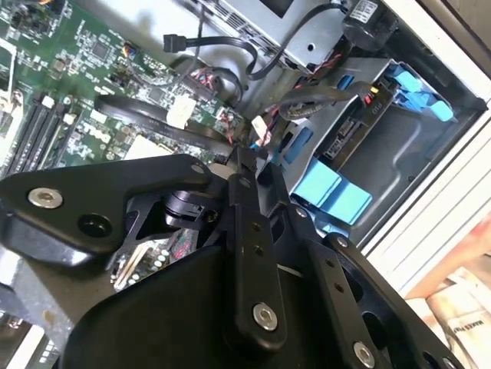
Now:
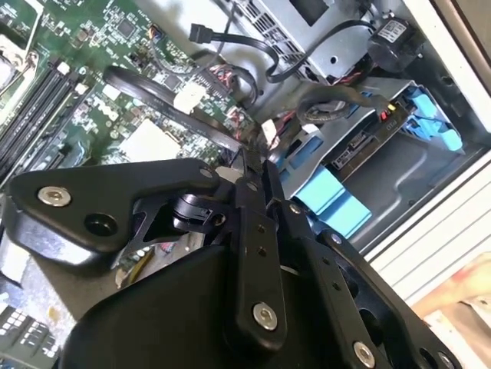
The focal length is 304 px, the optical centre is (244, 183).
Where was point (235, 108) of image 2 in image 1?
[222, 109]
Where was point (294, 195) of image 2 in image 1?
[293, 192]
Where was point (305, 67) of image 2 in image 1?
[284, 57]
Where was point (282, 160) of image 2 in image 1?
[277, 155]
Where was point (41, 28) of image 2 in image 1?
[18, 66]
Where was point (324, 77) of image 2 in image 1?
[304, 66]
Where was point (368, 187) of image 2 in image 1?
[365, 170]
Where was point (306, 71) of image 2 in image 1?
[286, 60]
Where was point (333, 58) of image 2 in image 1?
[310, 46]
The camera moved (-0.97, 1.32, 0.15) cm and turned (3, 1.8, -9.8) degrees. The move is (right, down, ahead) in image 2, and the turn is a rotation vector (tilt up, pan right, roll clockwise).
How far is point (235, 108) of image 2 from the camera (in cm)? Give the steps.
Same point in image 1: (222, 109)
Lens distortion: small
With the camera's turn undone = (222, 109) rotated by (-3, -1.8, 9.8) degrees = (224, 122)
Shift in y = 122 - 108 = 14 px
Pixels from centre = 122 - 183 = -61 px
Depth = (focal length · move down - pixels from centre · move ahead) / shift = (304 · 1.32 - (-61) · 0.15) / 14 = (401.28 - (-9.15)) / 14 = 410.43 / 14 = 29.3 cm
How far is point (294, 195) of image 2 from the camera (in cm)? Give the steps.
Same point in image 1: (293, 192)
Lens distortion: small
With the camera's turn undone = (293, 192) rotated by (-3, -1.8, 9.8) degrees = (280, 215)
Shift in y = 215 - 195 = 20 px
Pixels from centre = 215 - 183 = 32 px
Depth = (focal length · move down - pixels from centre · move ahead) / shift = (304 · 1.32 - 32 · 0.15) / 20 = (401.28 - 4.8) / 20 = 396.48 / 20 = 19.8 cm
